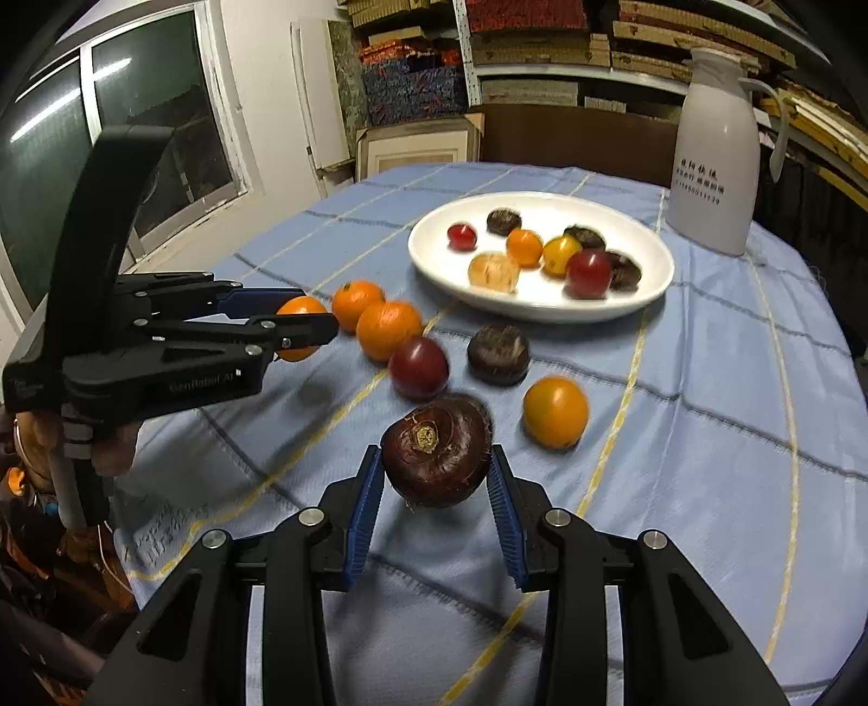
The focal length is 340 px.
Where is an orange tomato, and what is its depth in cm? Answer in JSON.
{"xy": [384, 325], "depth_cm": 21.6}
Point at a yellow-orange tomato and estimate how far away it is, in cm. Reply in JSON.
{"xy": [556, 413], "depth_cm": 15.8}
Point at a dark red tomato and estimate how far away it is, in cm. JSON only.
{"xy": [589, 268], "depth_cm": 22.6}
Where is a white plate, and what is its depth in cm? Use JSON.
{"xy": [549, 307], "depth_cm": 20.3}
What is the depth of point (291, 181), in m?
1.22
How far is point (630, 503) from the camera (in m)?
0.14
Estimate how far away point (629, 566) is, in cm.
6.0
